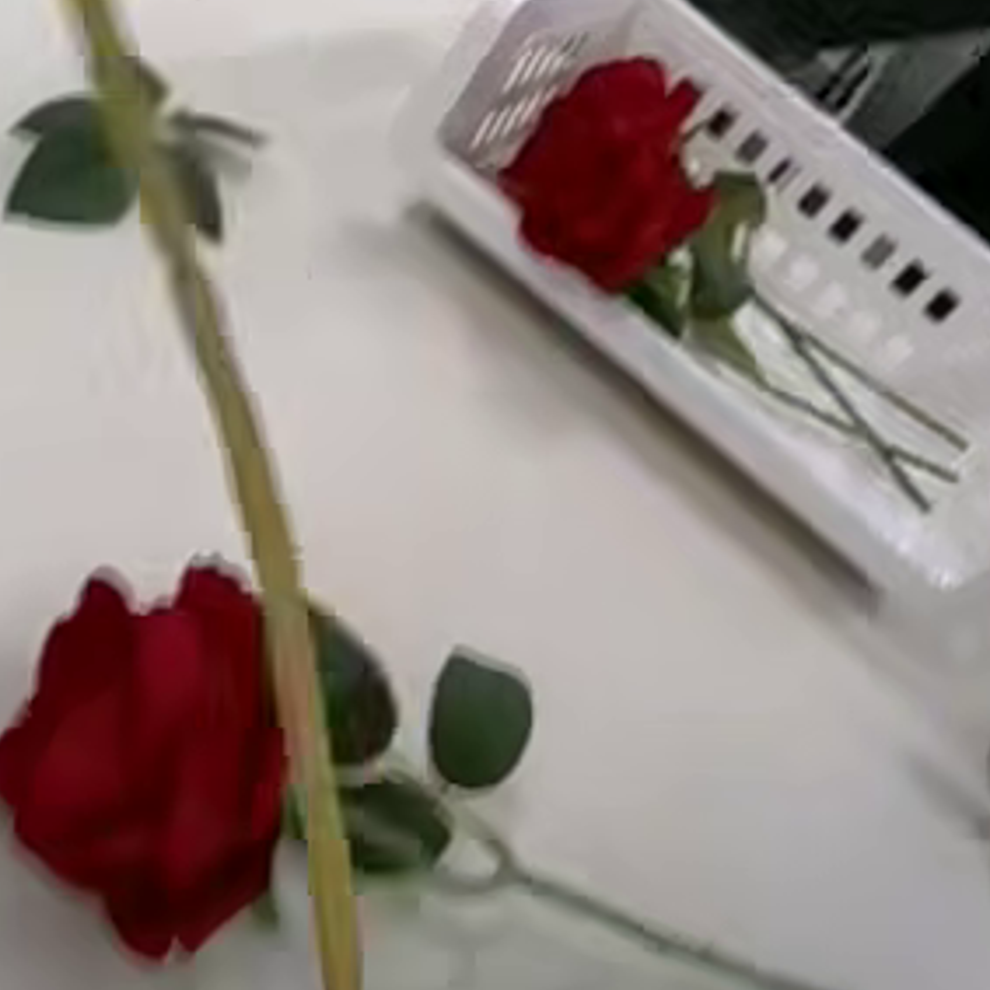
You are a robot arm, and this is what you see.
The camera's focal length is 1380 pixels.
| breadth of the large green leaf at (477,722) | 3cm |
